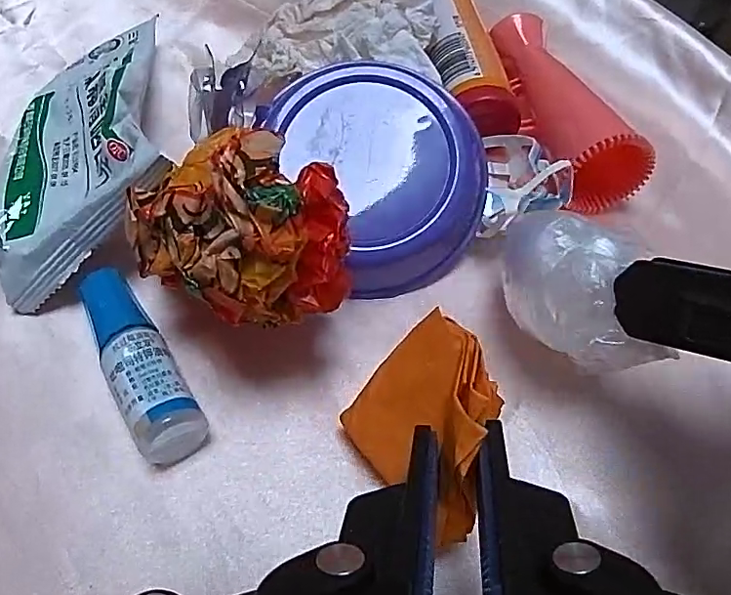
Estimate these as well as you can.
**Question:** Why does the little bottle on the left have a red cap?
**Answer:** It doesn't; its cap is blue.

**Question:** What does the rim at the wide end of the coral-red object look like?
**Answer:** It is edged with a row of small teeth, like a comb or gear.

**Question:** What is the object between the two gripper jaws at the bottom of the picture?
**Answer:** It is a folded piece of orange cloth or similar soft material.

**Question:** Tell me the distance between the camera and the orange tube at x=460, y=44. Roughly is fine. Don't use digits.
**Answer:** twenty-one centimetres

